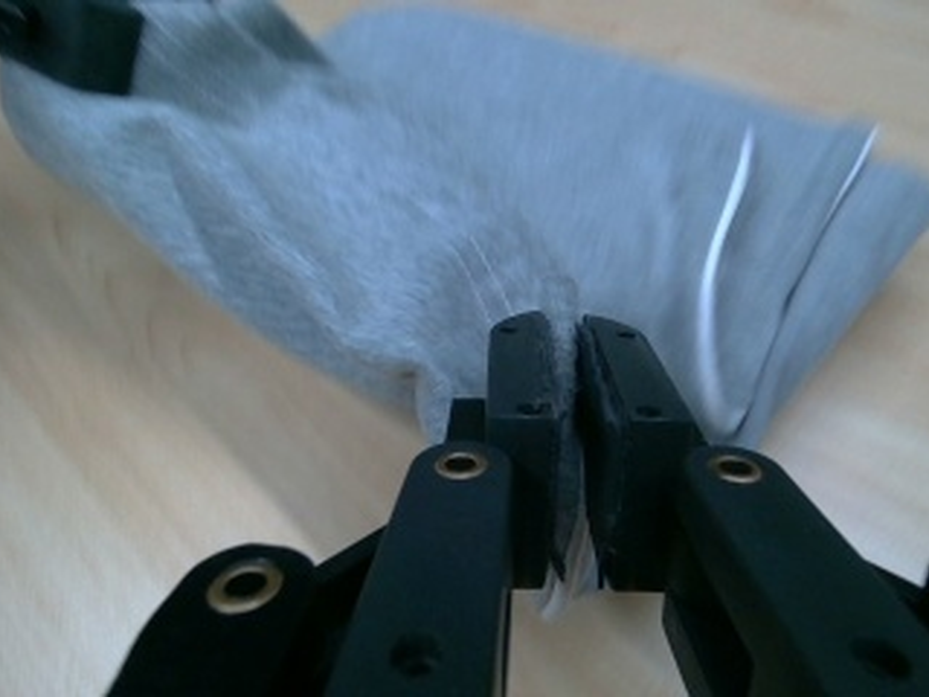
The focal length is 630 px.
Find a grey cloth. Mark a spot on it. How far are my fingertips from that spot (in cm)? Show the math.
Where the fingertips would meet: at (559, 385), depth ≈ 11.2 cm
Grey cloth: at (640, 210), depth ≈ 20.8 cm
Ahead = object depth - fingertip depth = 20.8 - 11.2 = 9.6 cm
Right of the fingertips ≈ 3.4 cm
Down from the fingertips ≈ -5.2 cm
Distance = √(ahead² + right² + down²) = √(9.6² + 3.4² + (-5.2)²) = 11.4 cm
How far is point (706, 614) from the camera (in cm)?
7.0
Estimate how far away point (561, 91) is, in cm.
24.9
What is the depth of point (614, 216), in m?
0.207
